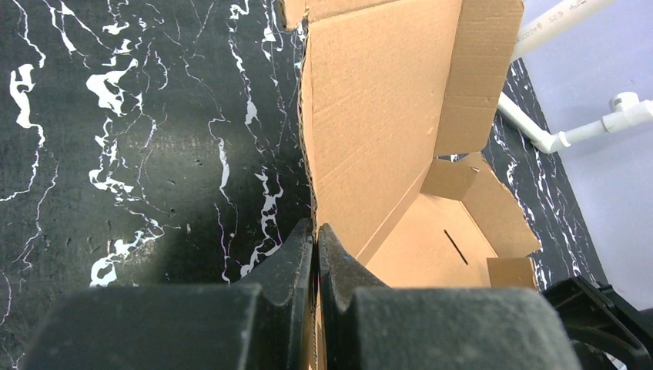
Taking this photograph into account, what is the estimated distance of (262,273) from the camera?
0.087 metres

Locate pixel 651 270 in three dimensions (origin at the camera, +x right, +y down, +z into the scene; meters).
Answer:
(0.649, 0.162, 0.645)

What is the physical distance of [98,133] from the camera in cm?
25.8

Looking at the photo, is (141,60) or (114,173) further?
(141,60)

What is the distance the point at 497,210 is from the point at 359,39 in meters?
0.380

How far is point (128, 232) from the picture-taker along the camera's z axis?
0.819 feet

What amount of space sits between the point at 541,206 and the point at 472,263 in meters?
0.280

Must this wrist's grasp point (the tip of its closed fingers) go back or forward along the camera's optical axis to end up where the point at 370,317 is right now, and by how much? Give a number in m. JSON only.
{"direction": "back", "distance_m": 0.118}

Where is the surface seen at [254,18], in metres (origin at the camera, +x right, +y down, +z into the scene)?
(-0.075, -0.193, 0.378)

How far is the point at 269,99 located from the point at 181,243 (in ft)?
0.576

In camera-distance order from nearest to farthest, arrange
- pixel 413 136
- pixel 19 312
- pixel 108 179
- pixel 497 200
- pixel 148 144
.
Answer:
pixel 19 312 → pixel 108 179 → pixel 148 144 → pixel 413 136 → pixel 497 200

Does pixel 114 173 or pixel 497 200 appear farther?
pixel 497 200

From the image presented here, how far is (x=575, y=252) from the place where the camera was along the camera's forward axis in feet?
2.078

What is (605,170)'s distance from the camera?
69.0 cm

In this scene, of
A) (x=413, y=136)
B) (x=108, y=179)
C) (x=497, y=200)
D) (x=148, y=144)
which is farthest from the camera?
(x=497, y=200)

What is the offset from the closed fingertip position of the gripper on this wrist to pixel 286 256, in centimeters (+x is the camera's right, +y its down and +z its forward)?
(-0.8, 0.3, -5.0)

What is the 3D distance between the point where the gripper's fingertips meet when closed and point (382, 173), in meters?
0.136

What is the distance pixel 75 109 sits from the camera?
25.5 centimetres

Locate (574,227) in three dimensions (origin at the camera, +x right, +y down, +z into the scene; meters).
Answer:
(0.510, 0.079, 0.660)

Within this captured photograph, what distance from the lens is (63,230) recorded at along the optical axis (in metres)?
0.229

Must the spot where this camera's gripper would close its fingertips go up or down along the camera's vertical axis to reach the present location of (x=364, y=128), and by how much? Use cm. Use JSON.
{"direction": "up", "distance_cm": 5.5}

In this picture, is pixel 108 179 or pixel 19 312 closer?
pixel 19 312

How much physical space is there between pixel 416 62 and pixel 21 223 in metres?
0.297

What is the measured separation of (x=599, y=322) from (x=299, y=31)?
17.00 inches

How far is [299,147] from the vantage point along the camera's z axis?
35.7 centimetres

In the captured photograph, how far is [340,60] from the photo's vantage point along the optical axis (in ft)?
0.516

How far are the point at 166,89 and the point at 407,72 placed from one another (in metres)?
0.211
